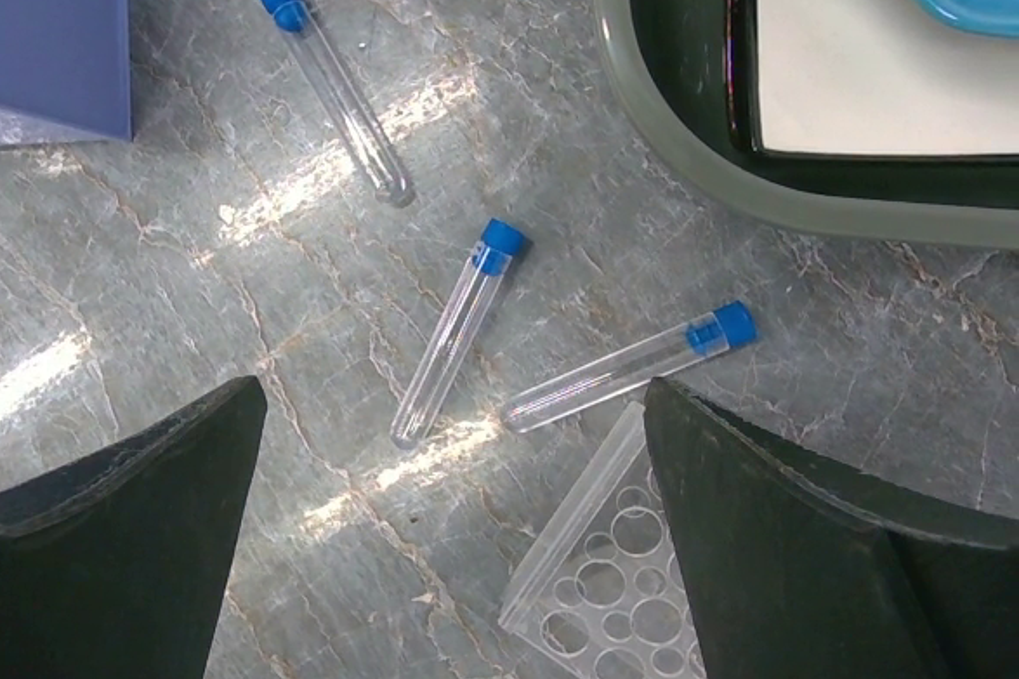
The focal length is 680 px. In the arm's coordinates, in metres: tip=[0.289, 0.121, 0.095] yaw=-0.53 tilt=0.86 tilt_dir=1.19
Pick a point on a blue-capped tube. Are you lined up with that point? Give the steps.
Blue-capped tube: at (728, 329)
Where the gripper would land if lowered vertically: (498, 361)
Offset right in the image ≈ 0.072 m
Offset up in the image ≈ 0.012 m
Image right, in the arm's axes = (cos(yaw), sin(yaw)) = (cos(-0.53), sin(-0.53)) = (0.863, -0.506)
Image up, in the arm's axes = (-sin(yaw), cos(yaw)) = (0.506, 0.863)
Move = offset right × image right + offset up × image up = 0.072 × (0.863, -0.506) + 0.012 × (0.506, 0.863) = (0.068, -0.026) m
New position = tip + move = (0.289, 0.121) + (0.068, -0.026) = (0.357, 0.095) m
Length of the move = √(0.068² + (-0.026)²) = 0.073 m
Lined up (within 0.02 m)? 0.073 ≥ 0.02, so no
